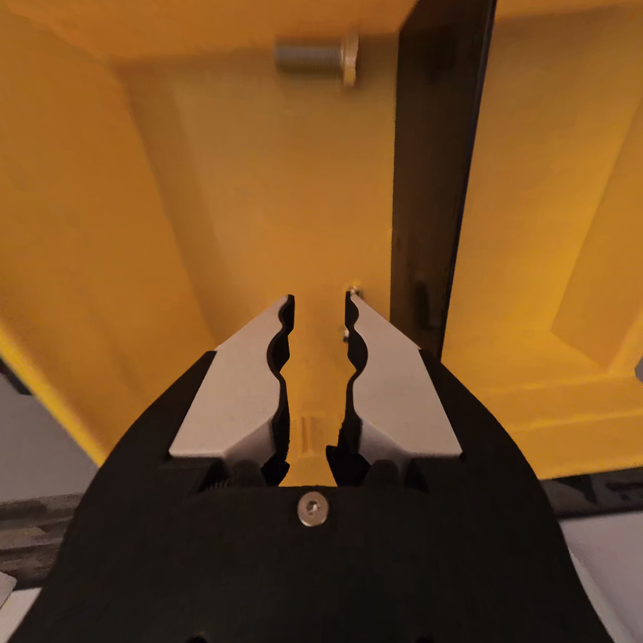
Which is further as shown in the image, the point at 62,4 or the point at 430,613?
the point at 62,4

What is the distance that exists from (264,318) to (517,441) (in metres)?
0.152

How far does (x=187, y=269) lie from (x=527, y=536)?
0.186 meters

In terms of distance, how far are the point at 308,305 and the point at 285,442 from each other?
11.9 centimetres

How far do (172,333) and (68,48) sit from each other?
119mm

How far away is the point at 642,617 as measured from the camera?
149.7cm

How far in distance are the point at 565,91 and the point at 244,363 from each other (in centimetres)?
20.5

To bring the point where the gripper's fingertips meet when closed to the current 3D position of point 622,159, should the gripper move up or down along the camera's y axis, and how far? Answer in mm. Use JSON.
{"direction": "up", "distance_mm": 78}

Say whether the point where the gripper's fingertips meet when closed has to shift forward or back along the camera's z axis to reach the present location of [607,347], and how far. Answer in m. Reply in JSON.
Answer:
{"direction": "forward", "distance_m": 0.026}

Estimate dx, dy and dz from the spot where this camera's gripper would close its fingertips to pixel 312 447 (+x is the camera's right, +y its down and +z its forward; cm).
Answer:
(-0.4, 8.7, 0.3)

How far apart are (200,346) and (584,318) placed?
264mm

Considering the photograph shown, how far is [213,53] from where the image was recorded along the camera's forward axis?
12.0 cm

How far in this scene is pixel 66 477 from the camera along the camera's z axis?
0.266 metres

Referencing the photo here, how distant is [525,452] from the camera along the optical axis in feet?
0.469

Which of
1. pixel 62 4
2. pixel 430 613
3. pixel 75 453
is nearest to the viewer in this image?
pixel 430 613

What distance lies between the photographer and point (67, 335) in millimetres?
91

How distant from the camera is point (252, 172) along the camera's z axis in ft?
0.480

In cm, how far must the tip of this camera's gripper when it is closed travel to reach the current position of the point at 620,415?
18.4

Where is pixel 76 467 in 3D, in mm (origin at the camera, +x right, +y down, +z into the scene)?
(-235, 140, 259)

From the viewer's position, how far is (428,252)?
0.120m

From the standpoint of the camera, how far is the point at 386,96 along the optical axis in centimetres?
13.5

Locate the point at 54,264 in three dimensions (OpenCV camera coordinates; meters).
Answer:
(-0.087, -0.019, 0.088)

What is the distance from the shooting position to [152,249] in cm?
13.9

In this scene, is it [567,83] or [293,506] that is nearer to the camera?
[293,506]

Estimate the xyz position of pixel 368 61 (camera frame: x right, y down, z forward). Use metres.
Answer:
(0.022, -0.122, 0.127)

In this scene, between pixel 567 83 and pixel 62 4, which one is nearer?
pixel 62 4

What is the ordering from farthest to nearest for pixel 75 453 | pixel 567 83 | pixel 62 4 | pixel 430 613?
pixel 75 453
pixel 567 83
pixel 62 4
pixel 430 613
